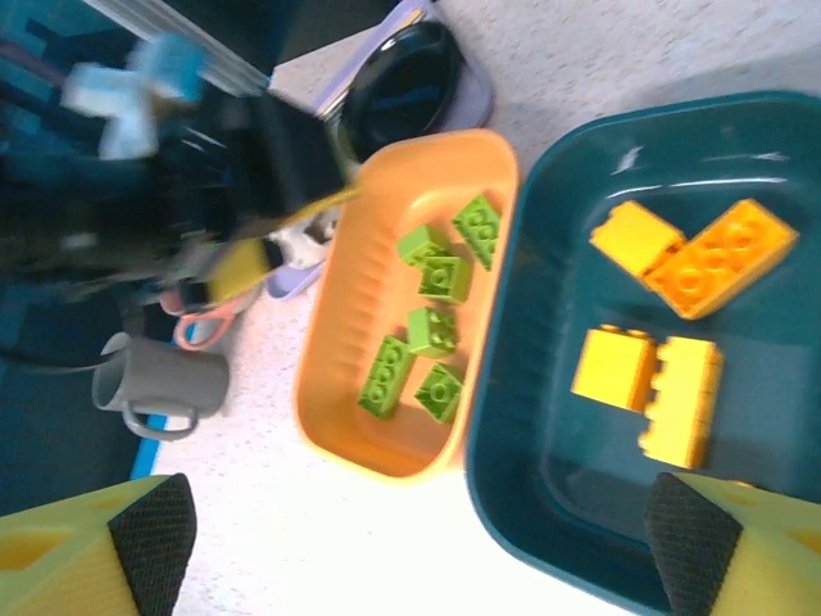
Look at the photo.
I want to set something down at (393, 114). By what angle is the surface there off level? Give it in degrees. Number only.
3

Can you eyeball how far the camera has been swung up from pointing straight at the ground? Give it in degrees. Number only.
43

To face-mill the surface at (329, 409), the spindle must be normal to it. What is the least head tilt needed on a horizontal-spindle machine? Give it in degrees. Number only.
7

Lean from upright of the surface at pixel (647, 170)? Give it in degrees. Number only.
12

